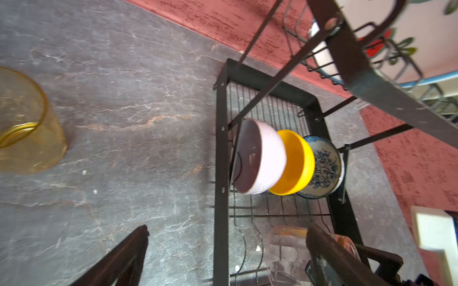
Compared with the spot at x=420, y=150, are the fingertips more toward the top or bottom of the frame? bottom
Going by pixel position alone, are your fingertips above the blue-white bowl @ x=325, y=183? no
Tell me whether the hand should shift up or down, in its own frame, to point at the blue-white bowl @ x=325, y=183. down
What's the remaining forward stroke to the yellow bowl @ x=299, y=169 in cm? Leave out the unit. 14.3
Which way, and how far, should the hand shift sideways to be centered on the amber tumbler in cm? left: 19.0
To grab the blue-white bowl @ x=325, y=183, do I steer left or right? right
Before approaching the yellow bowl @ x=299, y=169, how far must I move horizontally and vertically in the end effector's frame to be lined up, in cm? right: 11.5, down: 6.0
